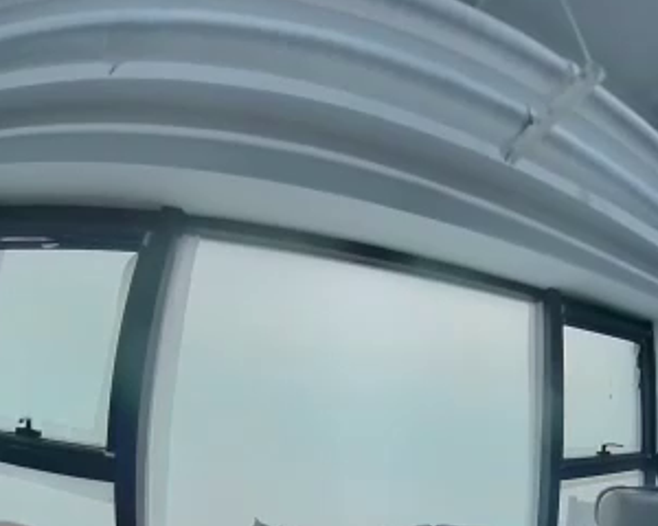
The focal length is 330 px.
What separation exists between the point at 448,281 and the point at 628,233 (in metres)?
0.92

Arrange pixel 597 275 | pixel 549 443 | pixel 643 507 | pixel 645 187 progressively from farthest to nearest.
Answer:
pixel 597 275, pixel 549 443, pixel 645 187, pixel 643 507

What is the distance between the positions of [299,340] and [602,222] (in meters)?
1.41

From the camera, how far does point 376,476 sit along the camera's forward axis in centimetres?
103.7

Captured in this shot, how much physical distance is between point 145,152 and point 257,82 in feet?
1.28

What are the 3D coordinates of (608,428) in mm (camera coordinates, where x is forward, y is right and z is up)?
(1169, 1452, -797)

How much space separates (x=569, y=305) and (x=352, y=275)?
1095 millimetres

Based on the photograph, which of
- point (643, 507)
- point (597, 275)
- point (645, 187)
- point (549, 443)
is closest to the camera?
point (643, 507)

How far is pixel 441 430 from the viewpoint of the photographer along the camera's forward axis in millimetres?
1133

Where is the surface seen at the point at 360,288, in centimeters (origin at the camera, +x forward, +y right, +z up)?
(133.9, 12.4, -9.7)

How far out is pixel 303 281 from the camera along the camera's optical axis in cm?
132.0

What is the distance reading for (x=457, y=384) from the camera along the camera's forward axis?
4.005ft

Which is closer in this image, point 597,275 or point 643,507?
point 643,507

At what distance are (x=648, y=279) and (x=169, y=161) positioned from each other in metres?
2.12

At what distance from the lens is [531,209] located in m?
1.23

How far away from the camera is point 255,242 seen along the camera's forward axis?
1.33 metres

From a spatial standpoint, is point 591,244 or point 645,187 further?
point 591,244

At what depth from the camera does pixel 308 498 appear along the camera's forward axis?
38.83 inches

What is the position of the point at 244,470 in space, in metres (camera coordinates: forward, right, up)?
(1.013, -0.330, -0.682)

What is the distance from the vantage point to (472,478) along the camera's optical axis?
3.463 feet

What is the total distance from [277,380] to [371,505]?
0.58m

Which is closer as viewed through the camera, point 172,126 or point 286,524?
point 286,524

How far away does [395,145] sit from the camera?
1177 mm
